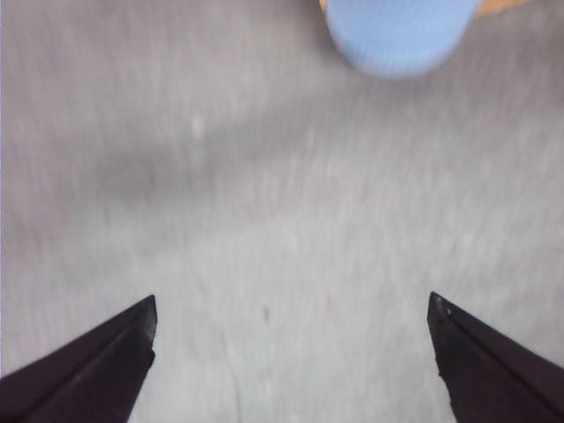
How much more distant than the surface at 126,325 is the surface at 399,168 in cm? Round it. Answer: 18cm
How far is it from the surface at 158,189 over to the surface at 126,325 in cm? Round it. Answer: 18cm
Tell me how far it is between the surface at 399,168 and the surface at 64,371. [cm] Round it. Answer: 24cm
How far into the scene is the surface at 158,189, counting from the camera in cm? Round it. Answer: 27cm
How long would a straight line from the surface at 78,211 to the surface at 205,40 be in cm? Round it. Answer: 14cm
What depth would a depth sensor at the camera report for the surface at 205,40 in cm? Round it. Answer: 27cm
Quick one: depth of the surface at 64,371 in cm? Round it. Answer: 8cm
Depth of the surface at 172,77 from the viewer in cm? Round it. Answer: 27cm
